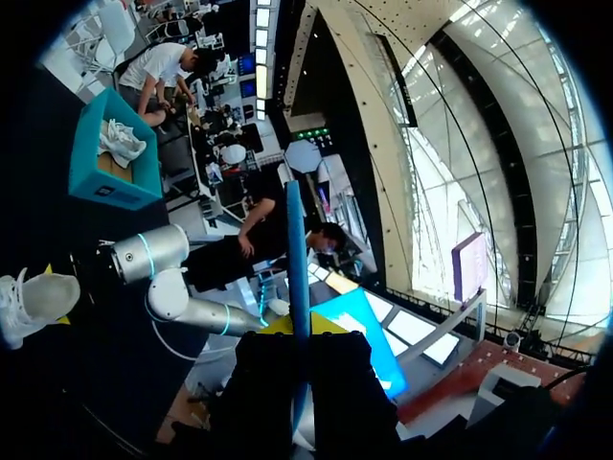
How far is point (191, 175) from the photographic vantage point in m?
2.348

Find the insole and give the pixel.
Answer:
[299,249]

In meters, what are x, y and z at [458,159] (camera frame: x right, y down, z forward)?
(3.614, -1.769, 3.517)

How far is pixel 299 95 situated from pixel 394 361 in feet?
24.409

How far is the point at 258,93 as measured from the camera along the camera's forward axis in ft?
18.550

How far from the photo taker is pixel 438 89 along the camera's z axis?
2060mm

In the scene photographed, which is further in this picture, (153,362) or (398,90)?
(398,90)

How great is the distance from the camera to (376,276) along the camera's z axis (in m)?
6.276

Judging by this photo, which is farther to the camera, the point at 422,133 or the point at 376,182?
the point at 376,182

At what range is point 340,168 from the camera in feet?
20.775

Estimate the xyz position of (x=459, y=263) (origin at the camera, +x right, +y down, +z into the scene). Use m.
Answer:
(1.544, 0.284, 1.583)

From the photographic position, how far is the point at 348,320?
1502 millimetres

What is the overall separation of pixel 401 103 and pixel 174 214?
5839 mm

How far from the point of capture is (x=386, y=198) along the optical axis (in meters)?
5.402

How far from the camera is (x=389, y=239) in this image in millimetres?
5648

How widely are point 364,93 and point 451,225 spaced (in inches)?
168.42

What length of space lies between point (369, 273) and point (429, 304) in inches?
93.52

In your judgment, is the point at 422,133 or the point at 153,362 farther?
the point at 422,133
